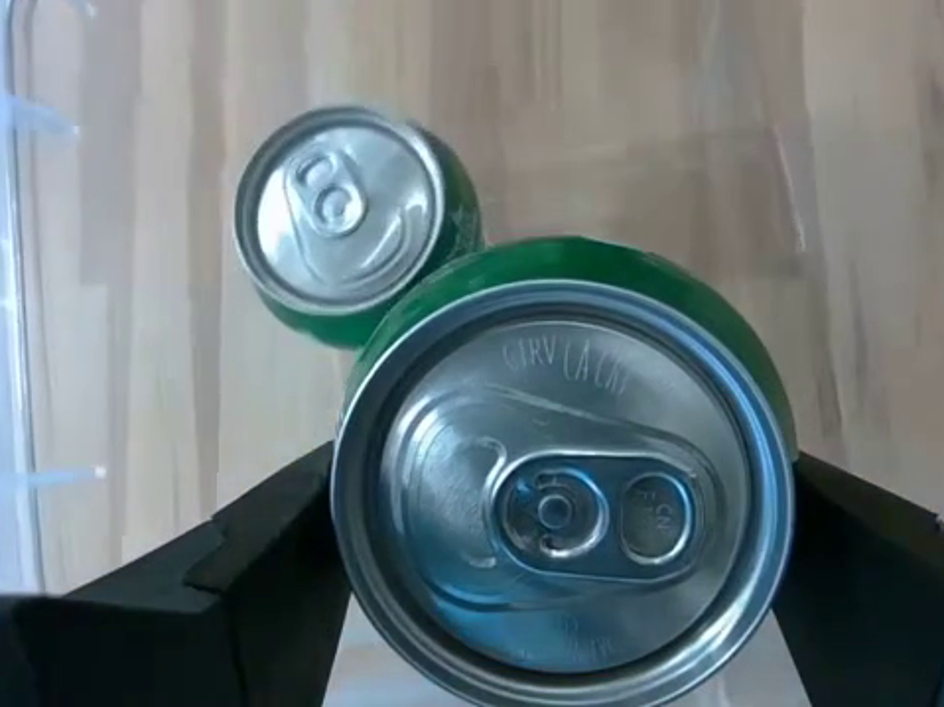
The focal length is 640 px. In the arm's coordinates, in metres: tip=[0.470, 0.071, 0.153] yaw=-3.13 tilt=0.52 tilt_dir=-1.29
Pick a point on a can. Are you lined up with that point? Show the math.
Can: pixel (568, 451)
Where the gripper would land: (563, 471)
Offset right in the image ≈ 0.002 m
Offset up in the image ≈ 0.003 m
Image right, in the arm's axes = (cos(yaw), sin(yaw)) = (cos(-3.13), sin(-3.13)) = (-1.000, -0.012)
Image up, in the arm's axes = (-sin(yaw), cos(yaw)) = (0.012, -1.000)
Move = offset right × image right + offset up × image up = 0.002 × (-1.000, -0.012) + 0.003 × (0.012, -1.000) = (-0.002, -0.003) m
Goal = tip + move = (0.470, 0.071) + (-0.002, -0.003) = (0.468, 0.068) m
Distance to move = √((-0.002)² + (-0.003)²) = 0.004 m
Lined up (within 0.02 m)? 0.004 < 0.02, so yes
